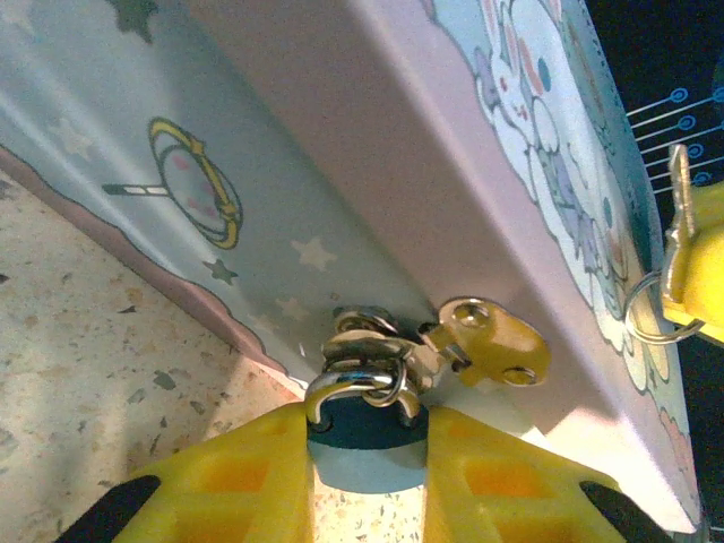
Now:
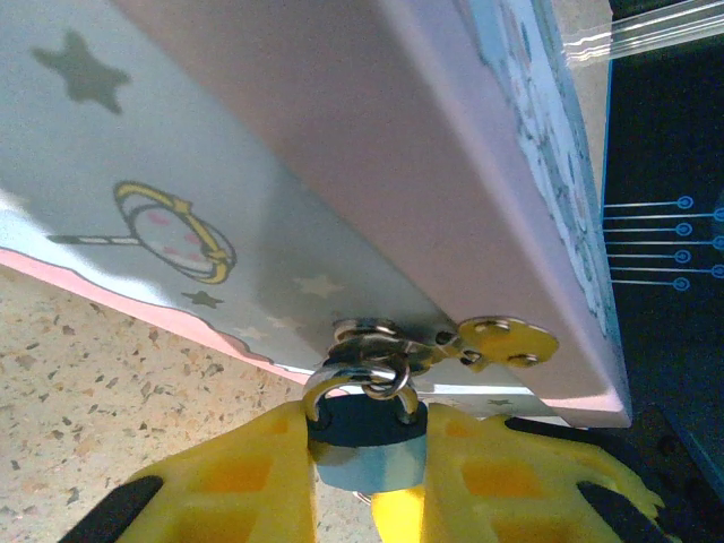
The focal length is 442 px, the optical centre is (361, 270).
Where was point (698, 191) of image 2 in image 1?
[688, 79]
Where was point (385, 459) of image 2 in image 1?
moved
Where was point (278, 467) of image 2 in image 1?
on the gripper
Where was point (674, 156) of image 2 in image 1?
[654, 51]
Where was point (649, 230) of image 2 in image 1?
[652, 134]
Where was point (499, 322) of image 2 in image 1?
moved
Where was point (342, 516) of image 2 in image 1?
out of view
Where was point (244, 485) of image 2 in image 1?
on the gripper
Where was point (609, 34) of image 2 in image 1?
out of view
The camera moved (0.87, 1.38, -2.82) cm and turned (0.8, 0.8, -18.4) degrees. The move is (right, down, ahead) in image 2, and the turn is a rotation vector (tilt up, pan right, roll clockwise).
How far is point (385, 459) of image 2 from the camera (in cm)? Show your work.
In image 1: it moved, so can't triangulate
Depth ≈ 8.8 cm
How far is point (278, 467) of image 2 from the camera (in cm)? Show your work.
In image 1: it moves with the camera, so can't triangulate
Depth ≈ 6.6 cm
